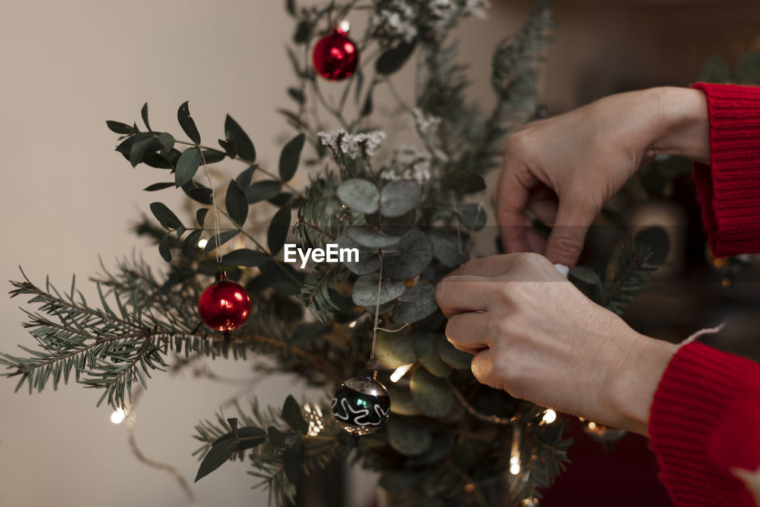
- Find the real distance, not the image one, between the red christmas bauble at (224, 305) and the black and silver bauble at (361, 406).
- Roughly 4 inches.
